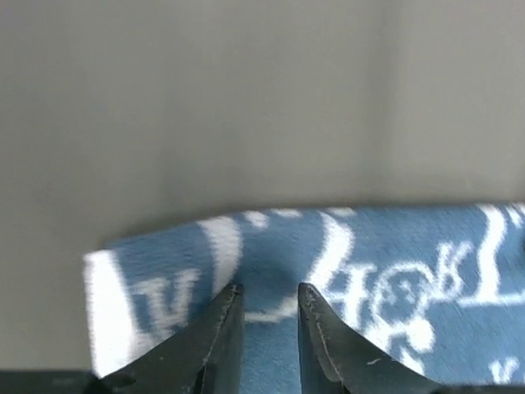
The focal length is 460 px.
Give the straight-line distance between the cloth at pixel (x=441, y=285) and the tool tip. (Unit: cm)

7.7

